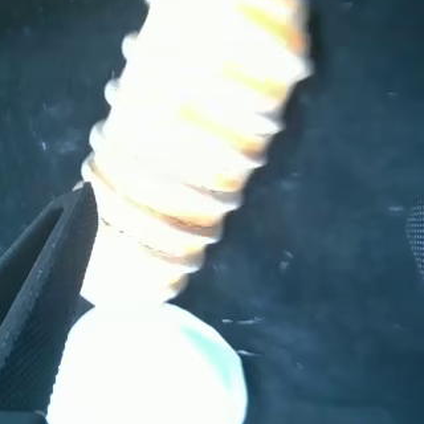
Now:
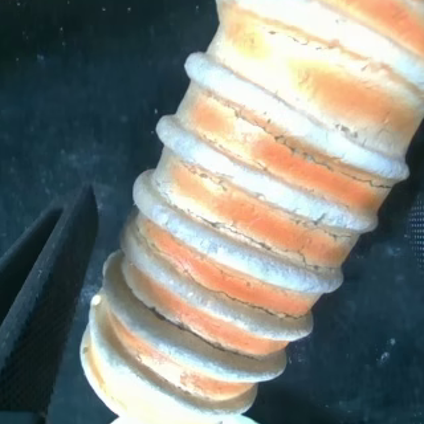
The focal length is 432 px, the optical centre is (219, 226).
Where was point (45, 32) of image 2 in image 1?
[29, 10]
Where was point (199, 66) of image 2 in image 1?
[127, 48]
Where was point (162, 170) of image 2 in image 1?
[105, 120]
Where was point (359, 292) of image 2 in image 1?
[262, 215]
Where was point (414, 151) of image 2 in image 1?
[297, 110]
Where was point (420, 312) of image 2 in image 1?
[306, 232]
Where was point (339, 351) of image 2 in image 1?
[250, 261]
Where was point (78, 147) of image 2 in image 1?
[56, 101]
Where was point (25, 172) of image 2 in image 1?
[18, 119]
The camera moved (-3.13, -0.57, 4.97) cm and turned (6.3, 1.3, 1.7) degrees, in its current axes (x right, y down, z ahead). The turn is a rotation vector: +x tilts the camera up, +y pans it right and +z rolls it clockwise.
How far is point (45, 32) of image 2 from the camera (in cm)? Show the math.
Match in image 1: (29, 10)
Lens distortion: small
With the camera's turn undone = (29, 10) rotated by (-6.3, -1.3, -1.7) degrees = (21, 70)
Parallax in y = 70 - 32 = 38 px
Pixels from centre = 70 - 226 = -156 px
Depth = (focal length · move down - pixels from centre · move ahead) / parallax = (432 · (-0.57) - (-156) · 4.97) / 38 = (-246.24 - (-775.32)) / 38 = 529.08 / 38 = 13.9 cm
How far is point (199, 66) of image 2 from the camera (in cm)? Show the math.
Match in image 1: (127, 48)
Lens distortion: small
With the camera's turn undone = (127, 48) rotated by (-6.3, -1.3, -1.7) degrees = (116, 103)
Parallax in x = 116 - 199 = -83 px
Pixels from centre = 116 - 219 = -103 px
Depth = (focal length · move right - pixels from centre · move ahead) / parallax = (432 · (-3.13) - (-103) · 4.97) / (-83) = (-1352.16 - (-511.91)) / (-83) = -840.25 / (-83) = 10.1 cm
